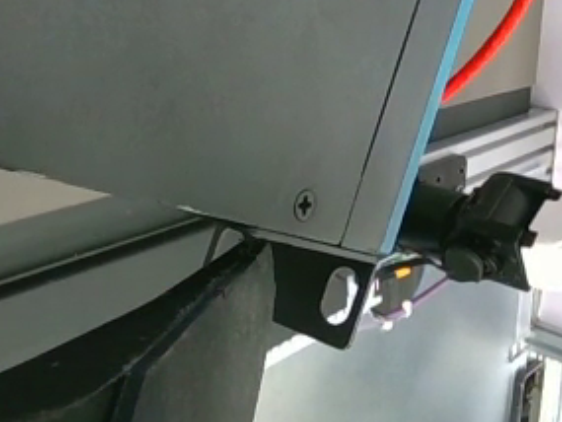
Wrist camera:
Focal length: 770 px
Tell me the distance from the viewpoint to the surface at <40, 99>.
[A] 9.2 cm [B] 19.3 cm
[A]
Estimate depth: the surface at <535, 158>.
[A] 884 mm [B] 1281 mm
[A]
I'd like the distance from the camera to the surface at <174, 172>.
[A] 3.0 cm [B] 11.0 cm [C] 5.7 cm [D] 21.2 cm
[B]
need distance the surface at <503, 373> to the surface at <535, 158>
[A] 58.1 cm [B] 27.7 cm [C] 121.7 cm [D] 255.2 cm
[B]
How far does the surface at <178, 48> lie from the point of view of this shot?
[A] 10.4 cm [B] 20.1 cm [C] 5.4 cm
[A]
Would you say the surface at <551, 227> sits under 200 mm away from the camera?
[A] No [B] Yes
[A]
